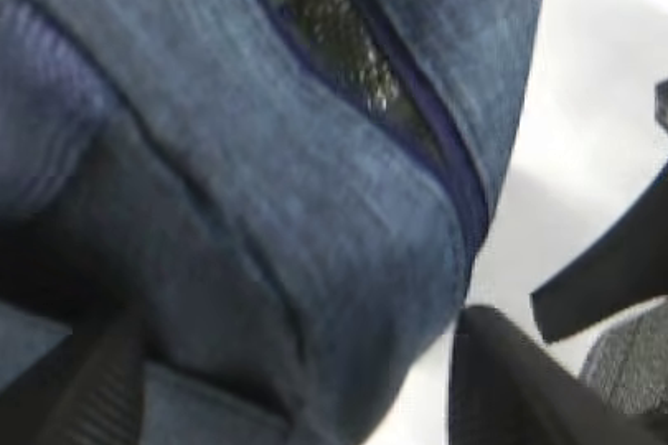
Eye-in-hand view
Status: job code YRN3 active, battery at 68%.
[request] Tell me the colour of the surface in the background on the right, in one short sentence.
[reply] The surface is white.
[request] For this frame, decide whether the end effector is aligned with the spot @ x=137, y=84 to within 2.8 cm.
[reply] no
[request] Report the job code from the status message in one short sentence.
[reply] The job code is YRN3.
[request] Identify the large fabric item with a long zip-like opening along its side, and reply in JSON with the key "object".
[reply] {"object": "bag"}
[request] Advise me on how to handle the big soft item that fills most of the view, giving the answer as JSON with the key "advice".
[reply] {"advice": "Grip a firm fold of the fabric or a strap, lift slowly, and keep it upright in case something falls out of the opening."}
